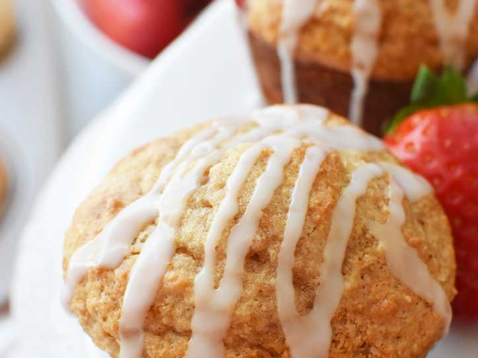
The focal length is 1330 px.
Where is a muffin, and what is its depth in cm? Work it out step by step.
Position in the image: (261, 273)
Endpoints: (67, 279), (451, 267)
Size in pixels = √((451 − 67)² + (279 − 267)²) = 384 px
True size ≈ 6.9 cm
Depth = focal length × true size ÷ size in pixels = 1330 × 6.9 ÷ 384 = 23.9 cm
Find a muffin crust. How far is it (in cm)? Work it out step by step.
Position in the image: (254, 316)
Endpoints: (64, 266), (451, 298)
Size in pixels = √((451 − 64)² + (298 − 266)²) = 388 px
True size ≈ 7.0 cm
Depth = focal length × true size ÷ size in pixels = 1330 × 7.0 ÷ 388 = 24.0 cm
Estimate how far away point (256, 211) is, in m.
0.238
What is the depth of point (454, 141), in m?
0.266
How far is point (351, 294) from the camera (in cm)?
23.7
